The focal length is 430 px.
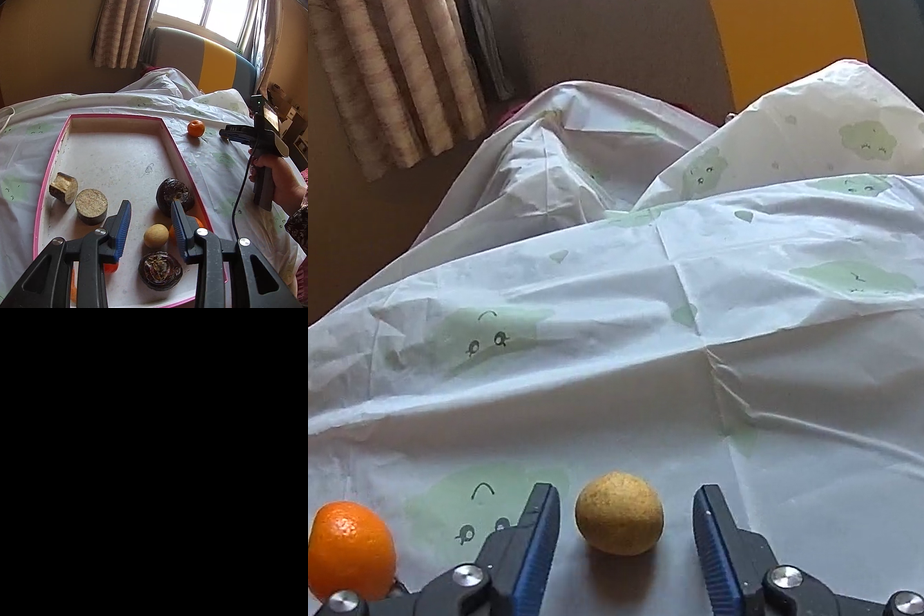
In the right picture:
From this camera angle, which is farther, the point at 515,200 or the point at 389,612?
the point at 515,200

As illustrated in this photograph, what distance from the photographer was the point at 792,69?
2.478 ft

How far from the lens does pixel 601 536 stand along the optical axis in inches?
4.25

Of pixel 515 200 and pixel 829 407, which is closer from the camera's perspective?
pixel 829 407

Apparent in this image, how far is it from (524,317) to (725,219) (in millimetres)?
129

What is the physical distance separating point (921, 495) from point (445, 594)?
141 mm

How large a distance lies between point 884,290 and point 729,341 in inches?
3.34

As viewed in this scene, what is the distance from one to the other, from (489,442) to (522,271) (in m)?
0.108

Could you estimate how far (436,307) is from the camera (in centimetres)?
21.7

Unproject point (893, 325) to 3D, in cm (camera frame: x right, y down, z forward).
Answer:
(11.1, 0.2, 14.4)

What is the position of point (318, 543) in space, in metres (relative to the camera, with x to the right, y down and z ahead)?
(-0.101, 0.072, 0.099)

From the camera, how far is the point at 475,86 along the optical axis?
30.36 inches

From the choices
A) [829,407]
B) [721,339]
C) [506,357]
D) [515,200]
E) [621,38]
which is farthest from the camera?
[621,38]

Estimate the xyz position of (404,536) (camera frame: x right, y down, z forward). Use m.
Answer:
(-0.083, 0.083, 0.131)

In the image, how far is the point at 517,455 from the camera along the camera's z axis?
0.150m

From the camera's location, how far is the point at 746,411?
14.0 centimetres

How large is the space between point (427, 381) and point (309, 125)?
3.541ft

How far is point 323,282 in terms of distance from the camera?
1053 millimetres

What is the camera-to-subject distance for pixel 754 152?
1.276 feet

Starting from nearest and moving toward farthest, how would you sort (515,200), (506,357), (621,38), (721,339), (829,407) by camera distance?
(829,407), (721,339), (506,357), (515,200), (621,38)

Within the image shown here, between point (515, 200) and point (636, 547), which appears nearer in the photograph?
point (636, 547)

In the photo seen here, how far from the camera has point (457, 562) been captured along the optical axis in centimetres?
12.0

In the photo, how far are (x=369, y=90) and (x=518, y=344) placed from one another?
80.5 cm
